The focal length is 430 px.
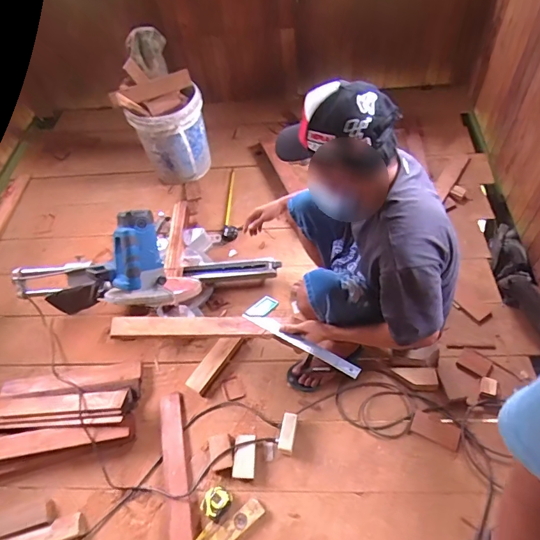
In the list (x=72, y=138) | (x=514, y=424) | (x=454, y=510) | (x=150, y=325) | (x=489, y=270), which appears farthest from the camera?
(x=72, y=138)

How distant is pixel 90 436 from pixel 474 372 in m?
1.161

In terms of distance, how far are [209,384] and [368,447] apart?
52.1 cm

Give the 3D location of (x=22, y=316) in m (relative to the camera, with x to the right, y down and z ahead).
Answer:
(-0.887, 0.166, 1.546)

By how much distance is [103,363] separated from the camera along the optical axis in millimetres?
1445

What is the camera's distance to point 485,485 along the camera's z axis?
1.152 m

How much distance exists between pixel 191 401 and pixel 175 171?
0.922 meters

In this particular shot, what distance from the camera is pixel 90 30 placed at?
172.8 cm

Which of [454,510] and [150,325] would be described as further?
[454,510]

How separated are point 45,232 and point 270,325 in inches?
47.36

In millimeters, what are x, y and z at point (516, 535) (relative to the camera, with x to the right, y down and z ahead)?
(198, 214, 347)

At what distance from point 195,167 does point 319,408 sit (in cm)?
105.4

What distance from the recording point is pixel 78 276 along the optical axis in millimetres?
1419

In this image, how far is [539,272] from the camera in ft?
4.786

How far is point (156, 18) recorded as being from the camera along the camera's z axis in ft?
5.399

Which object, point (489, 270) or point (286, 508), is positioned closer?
point (286, 508)

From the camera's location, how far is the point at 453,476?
3.862ft

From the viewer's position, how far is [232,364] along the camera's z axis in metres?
1.413

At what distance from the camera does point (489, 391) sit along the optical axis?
4.176 feet

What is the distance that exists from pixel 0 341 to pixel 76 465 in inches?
21.36

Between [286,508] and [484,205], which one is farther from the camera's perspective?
[484,205]

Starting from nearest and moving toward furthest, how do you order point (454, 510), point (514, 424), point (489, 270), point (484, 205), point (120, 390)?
point (514, 424)
point (454, 510)
point (120, 390)
point (489, 270)
point (484, 205)

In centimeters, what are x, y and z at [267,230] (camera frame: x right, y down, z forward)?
(-1.1, -15.6, 170.8)
